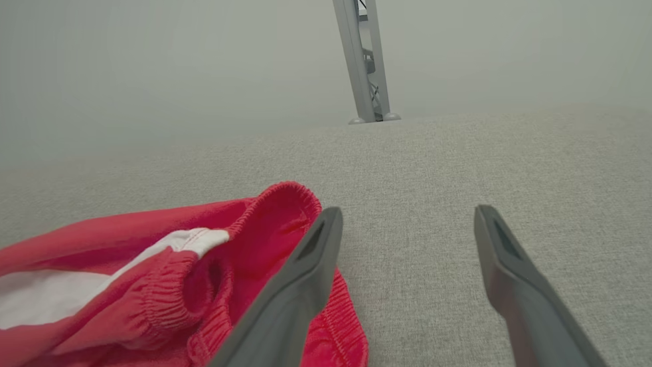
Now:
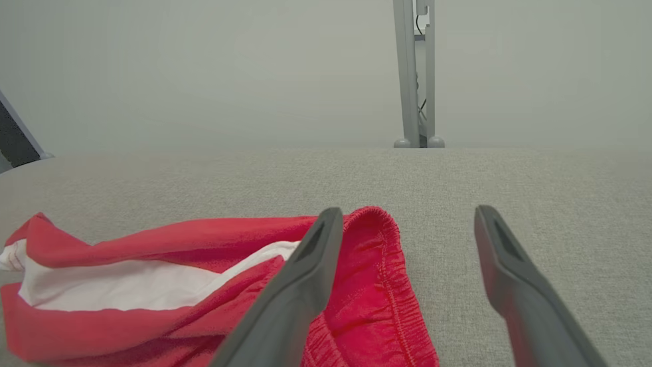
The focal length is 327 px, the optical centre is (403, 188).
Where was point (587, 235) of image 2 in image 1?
[537, 192]
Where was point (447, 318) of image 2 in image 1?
[386, 295]
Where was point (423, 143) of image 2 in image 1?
[380, 122]
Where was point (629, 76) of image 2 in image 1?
[580, 31]
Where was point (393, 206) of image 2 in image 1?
[332, 184]
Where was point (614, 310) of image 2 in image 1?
[565, 266]
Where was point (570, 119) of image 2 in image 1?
[525, 82]
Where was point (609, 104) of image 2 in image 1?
[563, 62]
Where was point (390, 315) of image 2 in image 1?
hidden
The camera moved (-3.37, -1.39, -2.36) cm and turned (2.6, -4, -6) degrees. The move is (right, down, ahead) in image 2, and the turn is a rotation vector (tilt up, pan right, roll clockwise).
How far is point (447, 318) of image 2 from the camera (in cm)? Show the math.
In image 1: (386, 295)
Lens distortion: small
With the camera's turn undone = (386, 295) rotated by (-2.6, 4, 6) degrees = (397, 310)
Disparity in x = 397 − 447 = -50 px
Pixels from centre = 397 − 403 = -6 px
Depth = (focal length × move right − pixels from centre × move ahead) ÷ disparity = (327 × (-3.37) − (-6) × (-2.36)) ÷ (-50) = (-1101.99 − 14.16) ÷ (-50) = -1116.15 ÷ (-50) = 22.3 cm
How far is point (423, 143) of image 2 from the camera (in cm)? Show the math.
In image 1: (380, 122)
Lens distortion: small
With the camera's turn undone = (380, 122) rotated by (-2.6, 4, 6) degrees = (409, 137)
Disparity in x = 409 − 423 = -14 px
Pixels from centre = 409 − 403 = 6 px
Depth = (focal length × move right − pixels from centre × move ahead) ÷ disparity = (327 × (-3.37) − 6 × (-2.36)) ÷ (-14) = (-1101.99 − (-14.16)) ÷ (-14) = -1087.83 ÷ (-14) = 77.7 cm
